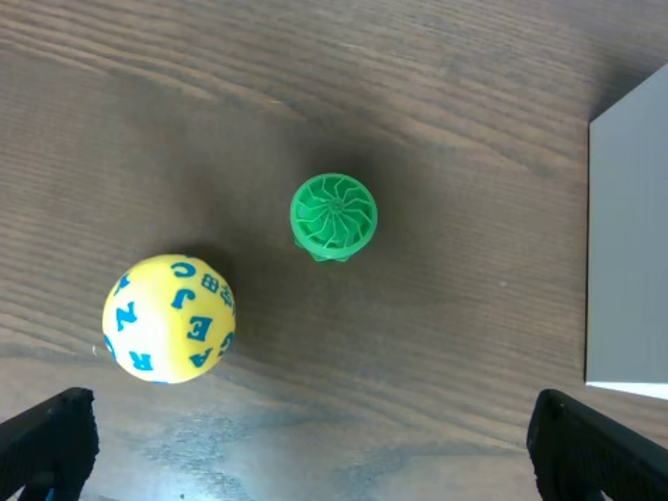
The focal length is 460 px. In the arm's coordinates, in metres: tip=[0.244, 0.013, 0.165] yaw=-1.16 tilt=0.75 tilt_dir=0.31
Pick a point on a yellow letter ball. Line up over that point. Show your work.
Yellow letter ball: pixel (169, 319)
Spot straight below the gripper: (276, 397)
Gap right in the image: about -0.051 m
Gap up in the image: about 0.035 m
Image right, in the arm's axes = (cos(yaw), sin(yaw)) = (cos(-1.16), sin(-1.16)) = (0.399, -0.917)
Image up, in the arm's axes = (-sin(yaw), cos(yaw)) = (0.917, 0.399)
Move = gap right * image right + gap up * image up = -0.051 * (0.399, -0.917) + 0.035 * (0.917, 0.399) = (0.012, 0.061) m
Goal = tip + move = (0.244, 0.013) + (0.012, 0.061) = (0.256, 0.074) m
Distance to move = sqrt(0.012^2 + 0.061^2) = 0.062 m
Lined up before moving (within 0.02 m)? 0.062 >= 0.02, so no
